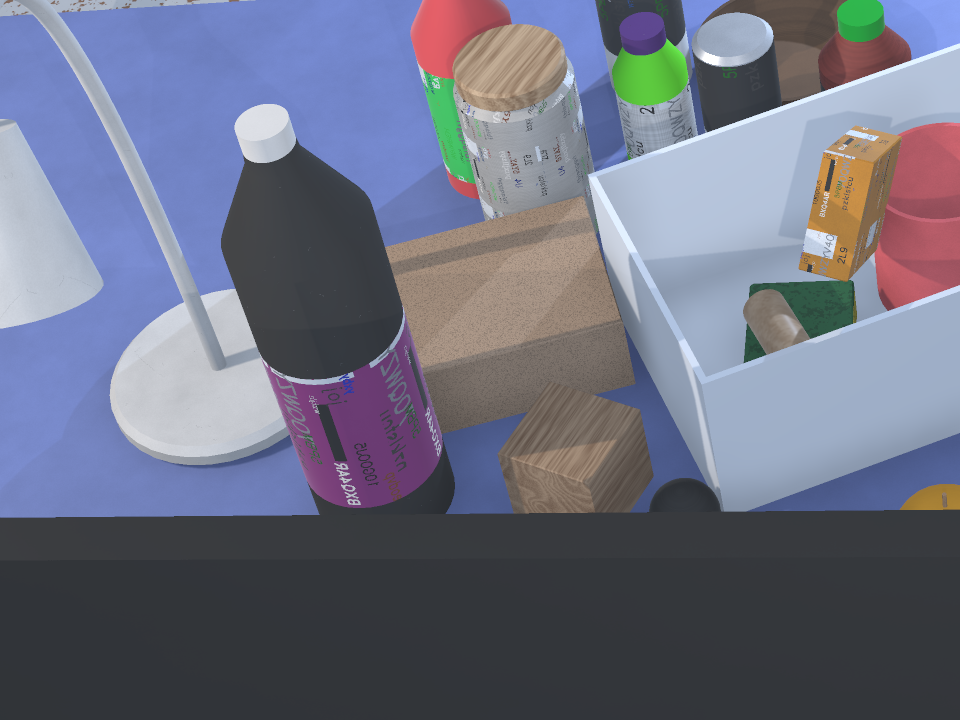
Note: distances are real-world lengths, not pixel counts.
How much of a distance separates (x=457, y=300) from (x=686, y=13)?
1.230 feet

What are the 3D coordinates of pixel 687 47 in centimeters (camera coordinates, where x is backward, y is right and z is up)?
(-166.9, 14.9, 22.5)

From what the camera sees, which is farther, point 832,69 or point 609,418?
point 832,69

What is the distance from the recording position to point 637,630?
0.816 m

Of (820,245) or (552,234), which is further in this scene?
(552,234)

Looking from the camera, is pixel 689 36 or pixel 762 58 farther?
pixel 689 36

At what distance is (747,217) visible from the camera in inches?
59.51

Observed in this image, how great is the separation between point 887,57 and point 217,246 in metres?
0.490

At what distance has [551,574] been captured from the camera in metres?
0.800

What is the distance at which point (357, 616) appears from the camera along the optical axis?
0.834 metres

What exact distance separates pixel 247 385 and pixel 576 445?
26.2cm

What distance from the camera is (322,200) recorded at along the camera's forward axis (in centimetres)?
126.2

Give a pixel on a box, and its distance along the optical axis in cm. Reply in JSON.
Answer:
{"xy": [849, 203], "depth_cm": 133.9}

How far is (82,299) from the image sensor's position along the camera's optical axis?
1.162 m

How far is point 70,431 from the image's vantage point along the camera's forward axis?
5.099 feet

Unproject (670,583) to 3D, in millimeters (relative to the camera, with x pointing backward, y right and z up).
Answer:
(-794, 65, -76)

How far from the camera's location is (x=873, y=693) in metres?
0.824

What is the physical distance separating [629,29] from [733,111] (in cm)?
9.5
